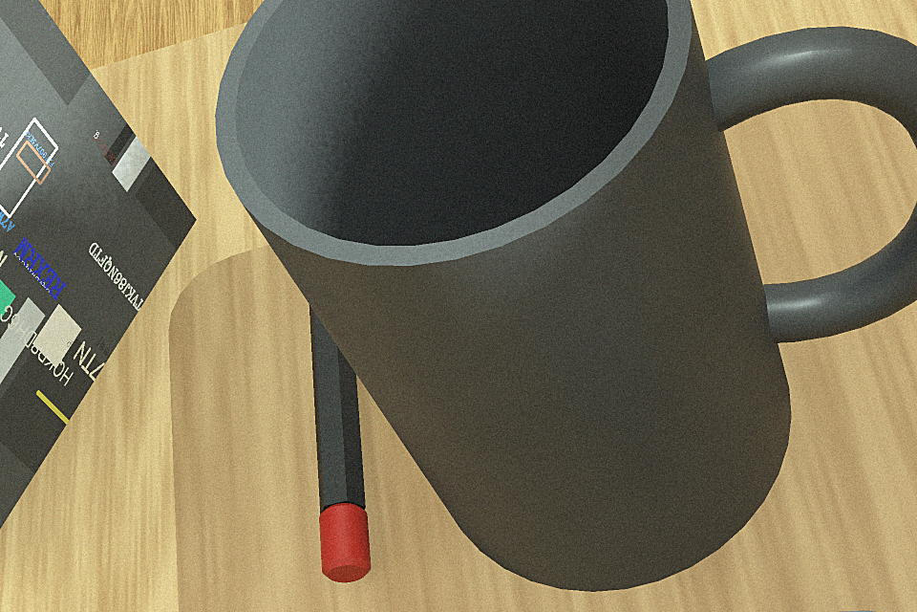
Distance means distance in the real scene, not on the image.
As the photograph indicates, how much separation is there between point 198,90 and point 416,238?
0.385 feet

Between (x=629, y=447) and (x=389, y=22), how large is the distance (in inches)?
2.93

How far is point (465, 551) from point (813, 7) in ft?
0.449

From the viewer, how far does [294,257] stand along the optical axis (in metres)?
0.214

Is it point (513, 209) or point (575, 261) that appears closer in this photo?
point (575, 261)

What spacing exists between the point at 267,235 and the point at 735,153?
0.448 feet

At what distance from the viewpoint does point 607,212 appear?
0.667 ft

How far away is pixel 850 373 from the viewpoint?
29.1cm

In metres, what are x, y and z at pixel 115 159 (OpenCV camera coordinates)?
(-0.069, -0.030, 0.330)

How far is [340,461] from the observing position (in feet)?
0.991

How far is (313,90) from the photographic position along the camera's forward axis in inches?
9.74

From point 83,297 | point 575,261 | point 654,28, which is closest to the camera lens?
point 575,261

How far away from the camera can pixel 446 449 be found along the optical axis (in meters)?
0.248

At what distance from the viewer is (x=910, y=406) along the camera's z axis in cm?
28.4

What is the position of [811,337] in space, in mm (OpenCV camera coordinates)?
(59, 5, 271)

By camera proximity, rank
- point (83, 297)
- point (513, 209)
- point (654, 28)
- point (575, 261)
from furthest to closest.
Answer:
point (83, 297) → point (513, 209) → point (654, 28) → point (575, 261)

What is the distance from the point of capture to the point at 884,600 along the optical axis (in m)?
0.267

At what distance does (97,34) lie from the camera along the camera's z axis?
1705 millimetres

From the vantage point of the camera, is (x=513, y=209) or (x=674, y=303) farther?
(x=513, y=209)

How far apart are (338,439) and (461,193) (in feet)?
0.177

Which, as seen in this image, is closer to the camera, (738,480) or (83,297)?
(738,480)

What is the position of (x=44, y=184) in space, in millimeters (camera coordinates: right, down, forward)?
(-80, -23, 314)

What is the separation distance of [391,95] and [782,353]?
0.089 m
